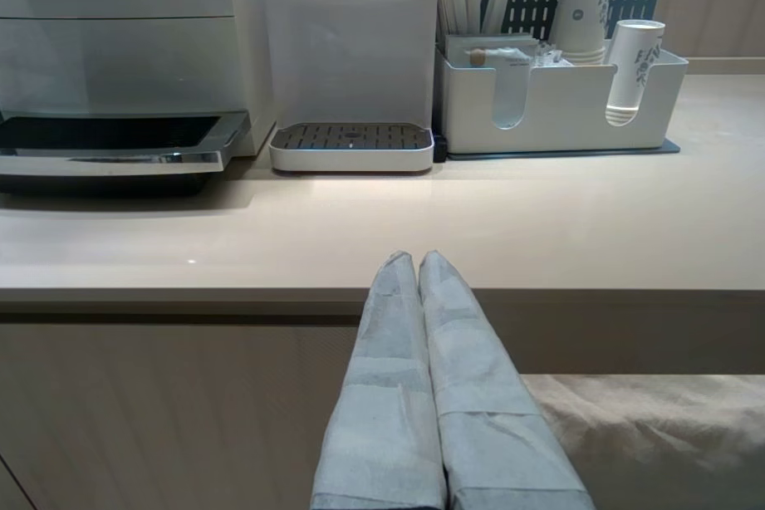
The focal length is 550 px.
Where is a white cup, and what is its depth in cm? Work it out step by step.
Location: (578, 31)
Opposite edges: (551, 29), (605, 29)
Size in the image = 605 - 551 = 54 px
Real size ≈ 6.2 cm
Distance from the camera = focal length * real size / size in the image = 550 * 6.2 / 54 = 63.1 cm
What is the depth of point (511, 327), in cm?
45.8
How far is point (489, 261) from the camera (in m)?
0.470
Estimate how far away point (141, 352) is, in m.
0.479
